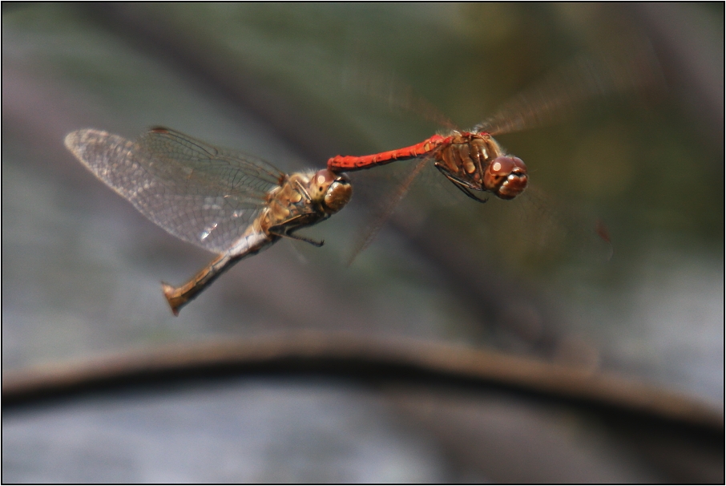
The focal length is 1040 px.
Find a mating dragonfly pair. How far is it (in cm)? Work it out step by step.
Location: (309, 198)
Edges: (137, 206), (650, 82)
Apparent span = √((650 - 137)² + (206 - 82)²) = 528 px
Actual span ≈ 7.9 cm
Depth = focal length × actual span / apparent span = 1040 × 7.9 / 528 = 15.6 cm
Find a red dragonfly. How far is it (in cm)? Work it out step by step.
Location: (515, 115)
Edges: (359, 247), (655, 62)
Apparent span = √((655 - 359)² + (247 - 62)²) = 349 px
Actual span ≈ 4.6 cm
Depth = focal length × actual span / apparent span = 1040 × 4.6 / 349 = 13.7 cm
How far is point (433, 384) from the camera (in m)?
0.168
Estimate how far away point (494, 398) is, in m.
0.166
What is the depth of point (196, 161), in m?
0.158
